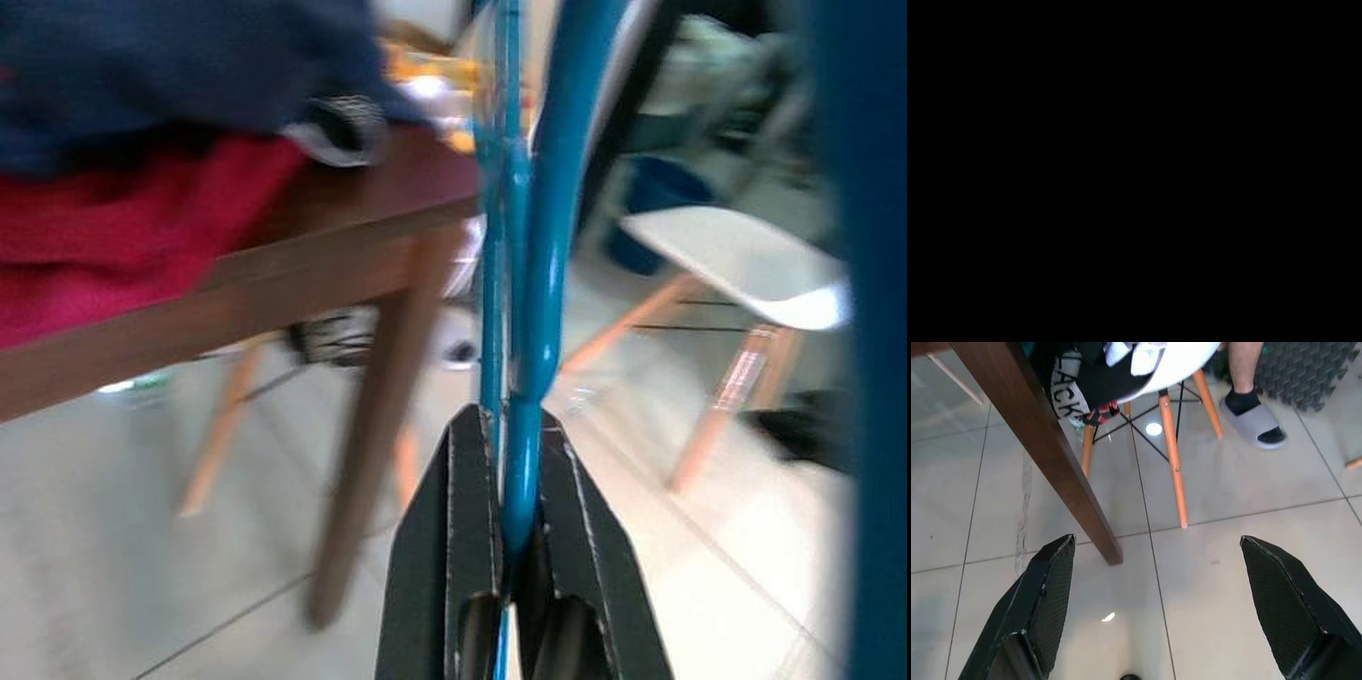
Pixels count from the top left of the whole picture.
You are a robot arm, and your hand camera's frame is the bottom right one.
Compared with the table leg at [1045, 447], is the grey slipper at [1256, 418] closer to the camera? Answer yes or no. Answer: no
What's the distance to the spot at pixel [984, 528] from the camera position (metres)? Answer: I'd estimate 0.902 m.
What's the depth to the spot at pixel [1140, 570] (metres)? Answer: Roughly 0.780 m.
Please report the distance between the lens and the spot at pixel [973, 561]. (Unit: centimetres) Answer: I'd estimate 85.7 cm.
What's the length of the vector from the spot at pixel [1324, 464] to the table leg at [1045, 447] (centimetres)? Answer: 83.9 cm
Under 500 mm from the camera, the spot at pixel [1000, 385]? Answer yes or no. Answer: yes
